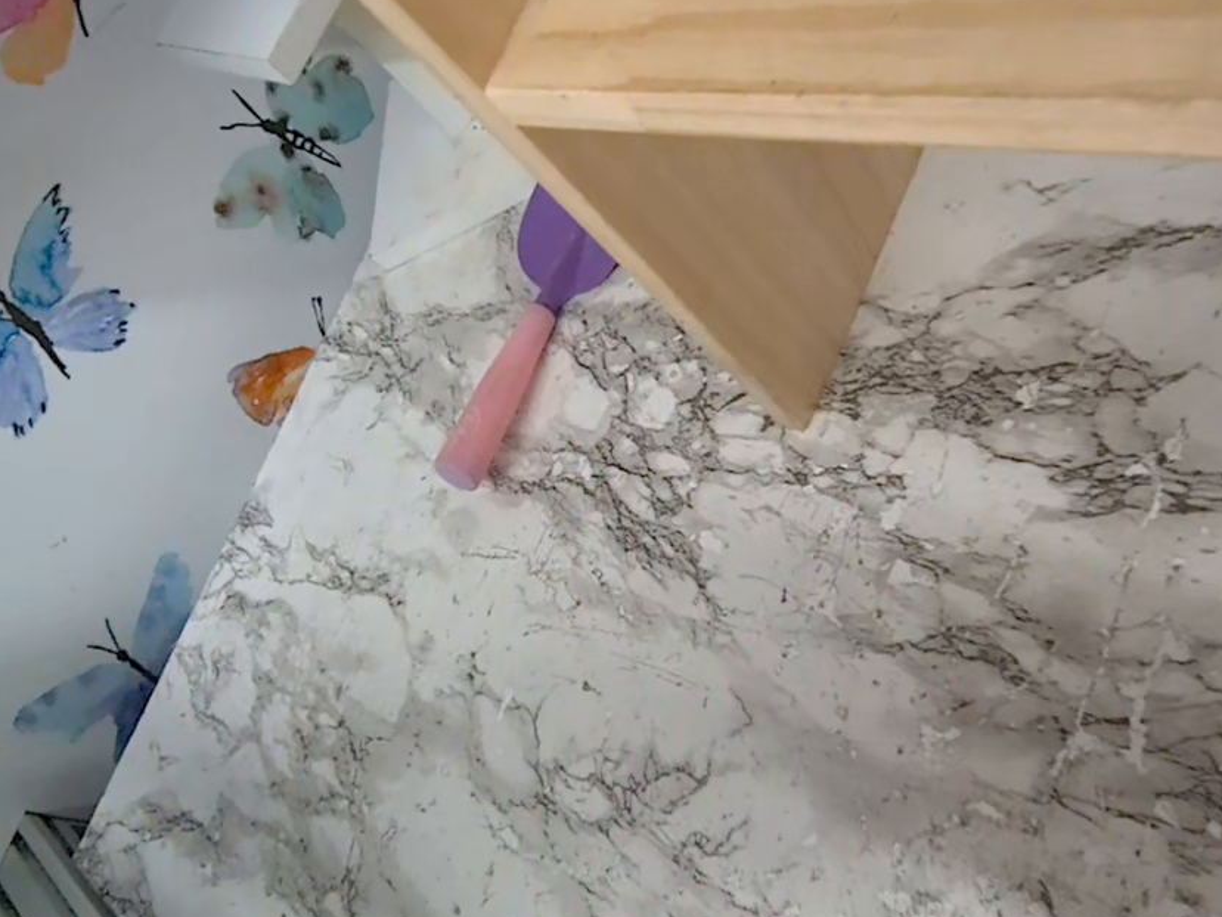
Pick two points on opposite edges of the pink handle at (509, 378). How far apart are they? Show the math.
Physical span ≈ 10.6 cm
Opposite edges: (451, 485), (547, 309)
Span in the image = √((547 - 451)² + (485 - 309)²) = 200 px
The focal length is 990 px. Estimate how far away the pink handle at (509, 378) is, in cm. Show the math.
Depth = focal length · physical span / span in the image = 990 · 10.6 / 200 = 52.5 cm
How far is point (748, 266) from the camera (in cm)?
37.5
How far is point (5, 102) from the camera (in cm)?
56.8
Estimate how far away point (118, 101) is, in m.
0.61
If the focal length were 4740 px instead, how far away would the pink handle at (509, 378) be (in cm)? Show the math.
Depth = focal length · physical span / span in the image = 4740 · 10.6 / 200 = 251.2 cm
